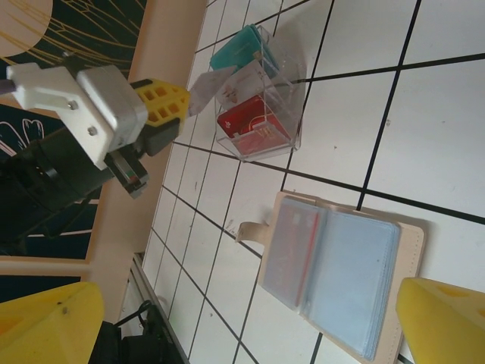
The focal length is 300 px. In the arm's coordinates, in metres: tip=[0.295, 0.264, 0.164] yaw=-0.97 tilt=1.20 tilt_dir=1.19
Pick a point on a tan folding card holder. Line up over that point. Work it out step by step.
Tan folding card holder: pixel (411, 238)
Where the gripper would land: (464, 303)
Gap right in the image ≈ -0.016 m
Gap up in the image ≈ 0.040 m
Image right, in the arm's axes = (cos(yaw), sin(yaw)) = (cos(-0.97), sin(-0.97)) = (0.565, -0.825)
Image up, in the arm's axes = (-sin(yaw), cos(yaw)) = (0.825, 0.565)
Move = gap right × image right + gap up × image up = -0.016 × (0.565, -0.825) + 0.040 × (0.825, 0.565) = (0.024, 0.036) m
Goal = tip + move = (0.295, 0.264) + (0.024, 0.036) = (0.319, 0.300) m
Length of the move = √(0.024² + 0.036²) = 0.043 m
Lined up to begin with (within 0.02 m)? 0.043 ≥ 0.02, so no
